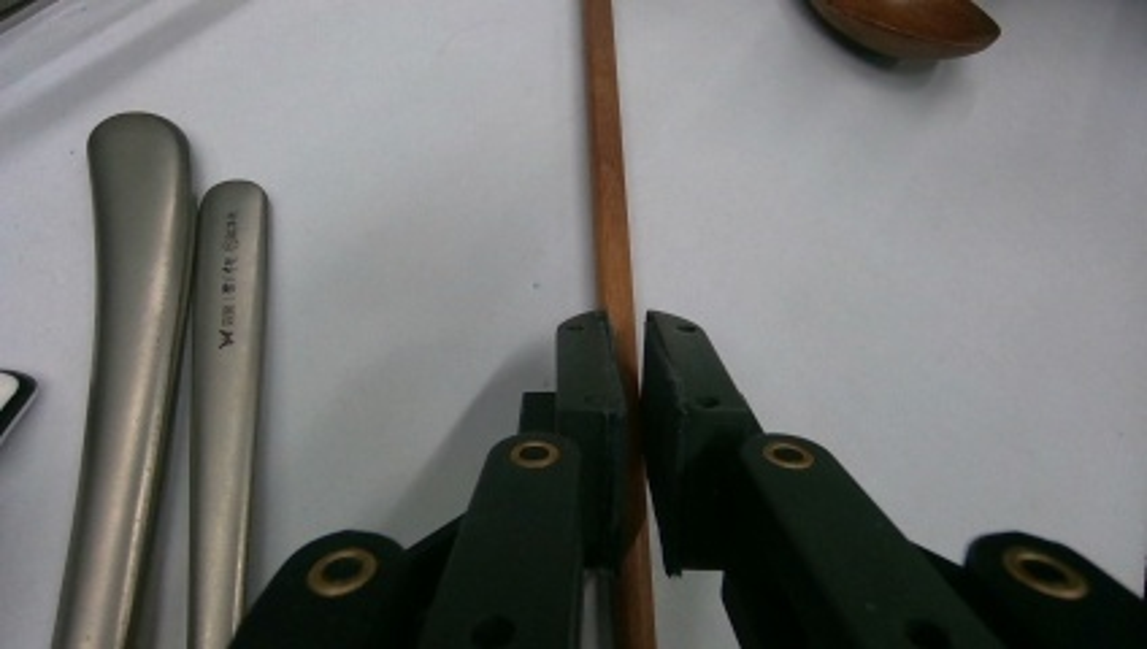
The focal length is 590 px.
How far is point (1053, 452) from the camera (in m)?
0.121
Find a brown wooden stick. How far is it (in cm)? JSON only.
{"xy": [607, 250], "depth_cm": 12.3}
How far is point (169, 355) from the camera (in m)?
0.100
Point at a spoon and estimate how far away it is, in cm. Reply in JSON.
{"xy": [926, 31], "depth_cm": 15.3}
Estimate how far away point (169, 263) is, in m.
0.107
